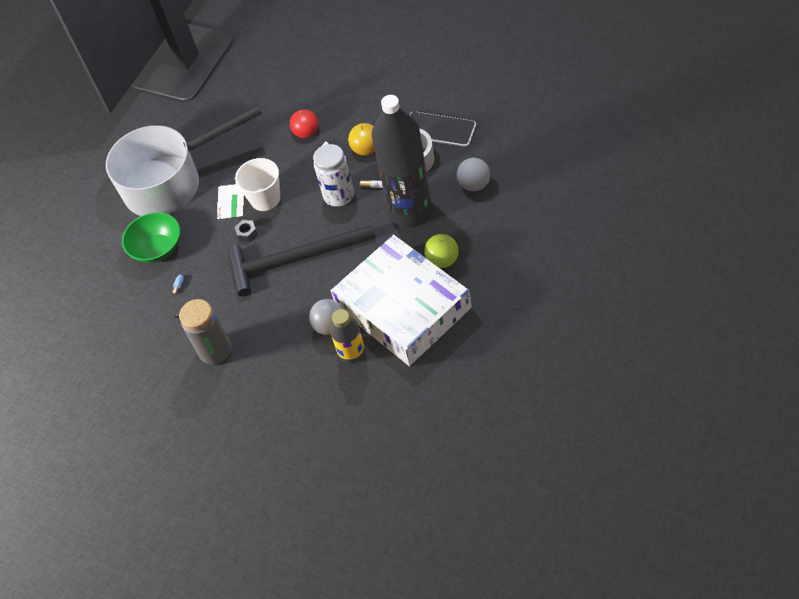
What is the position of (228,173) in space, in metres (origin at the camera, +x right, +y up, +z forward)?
(-0.360, 0.265, 2.236)

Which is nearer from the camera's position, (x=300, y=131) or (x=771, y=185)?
(x=771, y=185)

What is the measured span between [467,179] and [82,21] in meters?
0.812

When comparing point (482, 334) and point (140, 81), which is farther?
point (140, 81)

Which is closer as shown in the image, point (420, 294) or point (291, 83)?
point (420, 294)

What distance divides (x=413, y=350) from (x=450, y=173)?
44.2cm

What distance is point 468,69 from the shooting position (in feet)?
7.592

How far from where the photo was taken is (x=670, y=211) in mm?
2041

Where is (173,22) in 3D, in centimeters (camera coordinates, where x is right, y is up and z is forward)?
(-49.1, 60.3, 230.8)

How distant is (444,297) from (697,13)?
0.928 m

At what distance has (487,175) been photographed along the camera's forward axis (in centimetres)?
208.7

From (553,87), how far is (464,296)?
58.9cm

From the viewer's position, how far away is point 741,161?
208.5 cm

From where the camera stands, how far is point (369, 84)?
91.58 inches

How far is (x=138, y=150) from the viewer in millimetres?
2245

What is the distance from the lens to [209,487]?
1844 mm

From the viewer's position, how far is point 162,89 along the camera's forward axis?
2.384 meters
